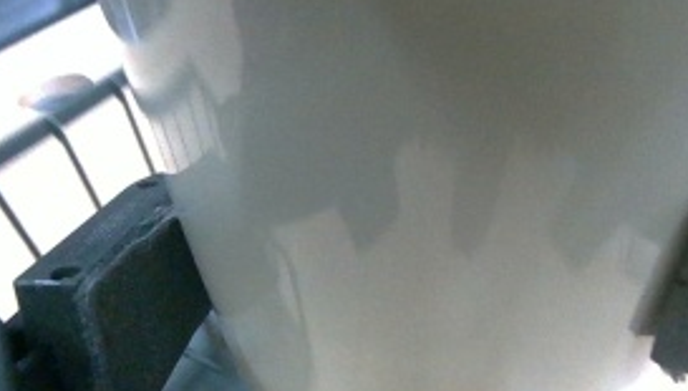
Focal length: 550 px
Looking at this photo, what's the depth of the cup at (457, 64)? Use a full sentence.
The range from the camera to the cup at (457, 64) is 0.044m.
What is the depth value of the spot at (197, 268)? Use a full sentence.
The spot at (197, 268) has a depth from the camera of 0.087m.
